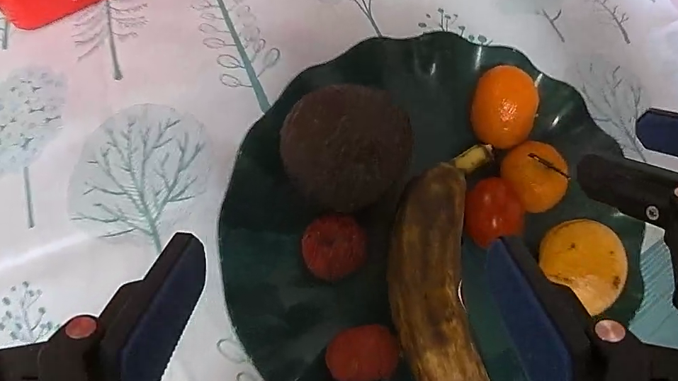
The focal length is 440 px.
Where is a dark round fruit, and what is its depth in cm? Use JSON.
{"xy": [344, 137], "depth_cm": 19.3}
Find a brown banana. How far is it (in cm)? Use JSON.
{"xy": [423, 268], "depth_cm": 18.6}
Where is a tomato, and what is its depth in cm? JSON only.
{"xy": [494, 210], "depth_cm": 20.7}
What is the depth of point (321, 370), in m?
0.184
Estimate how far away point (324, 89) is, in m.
0.204
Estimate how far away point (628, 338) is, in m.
0.065
